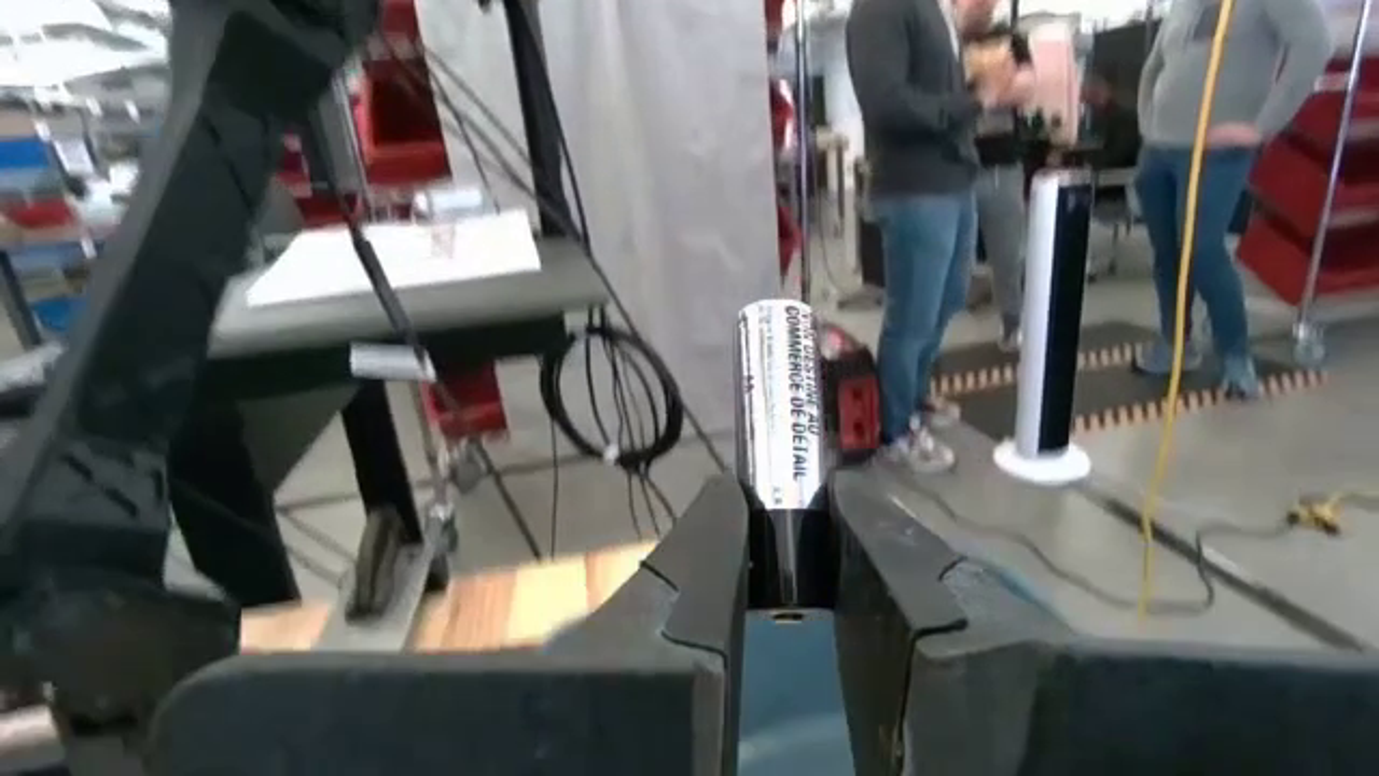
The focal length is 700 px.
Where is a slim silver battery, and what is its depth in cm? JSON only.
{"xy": [783, 453], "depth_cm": 10.7}
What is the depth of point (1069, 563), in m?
1.789
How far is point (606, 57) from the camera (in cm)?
170.8
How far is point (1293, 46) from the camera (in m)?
2.233
